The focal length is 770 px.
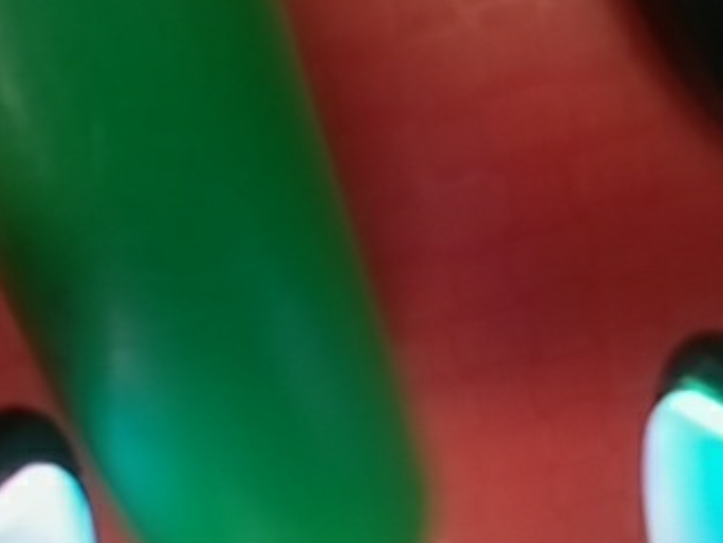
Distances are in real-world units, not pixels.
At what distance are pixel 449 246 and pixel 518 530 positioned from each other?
41 millimetres

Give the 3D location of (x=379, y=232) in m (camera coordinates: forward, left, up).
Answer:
(0.082, -0.002, 0.004)

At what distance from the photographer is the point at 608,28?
0.248 feet

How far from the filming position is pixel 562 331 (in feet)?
0.292

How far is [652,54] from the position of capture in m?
0.077

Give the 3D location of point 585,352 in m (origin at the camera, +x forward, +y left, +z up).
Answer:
(0.090, -0.026, -0.010)

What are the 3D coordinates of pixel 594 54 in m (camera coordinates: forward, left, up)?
(0.076, -0.024, 0.022)

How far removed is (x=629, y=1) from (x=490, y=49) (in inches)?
0.60

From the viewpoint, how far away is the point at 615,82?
78 millimetres

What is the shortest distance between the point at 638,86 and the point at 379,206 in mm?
30

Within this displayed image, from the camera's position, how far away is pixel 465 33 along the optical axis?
0.074 meters

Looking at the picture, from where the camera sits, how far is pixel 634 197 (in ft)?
0.273

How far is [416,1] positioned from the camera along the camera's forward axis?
73 mm

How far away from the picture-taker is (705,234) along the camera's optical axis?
86mm

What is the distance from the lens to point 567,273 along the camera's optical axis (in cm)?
8.6

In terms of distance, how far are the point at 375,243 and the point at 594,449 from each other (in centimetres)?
3.9
